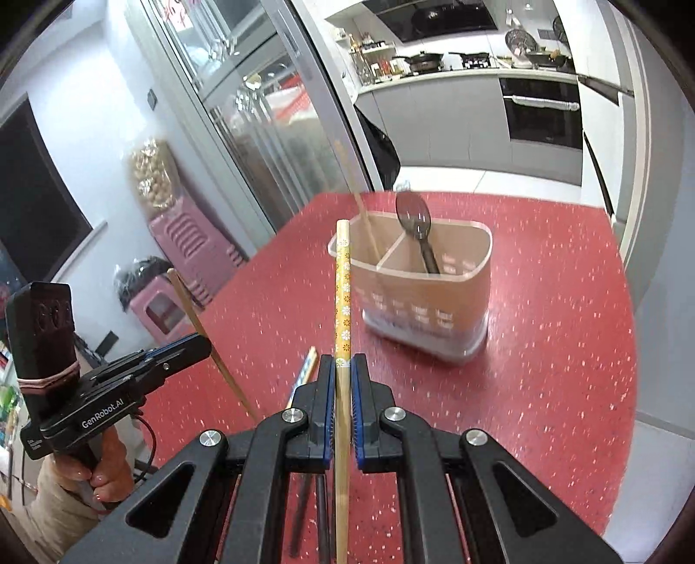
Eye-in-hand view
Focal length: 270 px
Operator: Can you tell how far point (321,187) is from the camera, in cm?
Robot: 88.5 centimetres
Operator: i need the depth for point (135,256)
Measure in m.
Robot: 1.225 metres
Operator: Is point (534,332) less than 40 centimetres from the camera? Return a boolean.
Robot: true
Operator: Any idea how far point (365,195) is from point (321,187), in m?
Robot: 0.306 metres
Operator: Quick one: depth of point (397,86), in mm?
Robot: 1509 millimetres
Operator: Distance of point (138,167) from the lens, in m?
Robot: 1.022 metres
